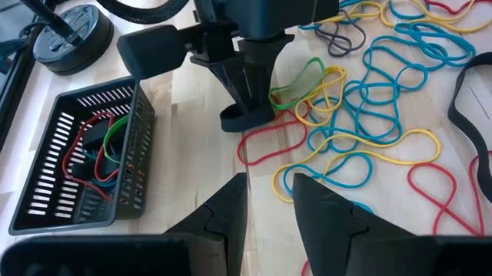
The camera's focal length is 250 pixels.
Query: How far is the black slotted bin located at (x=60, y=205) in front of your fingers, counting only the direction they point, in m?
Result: 0.122 m
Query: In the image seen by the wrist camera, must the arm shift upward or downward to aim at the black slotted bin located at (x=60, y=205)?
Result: down
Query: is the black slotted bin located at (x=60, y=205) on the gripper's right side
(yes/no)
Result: no
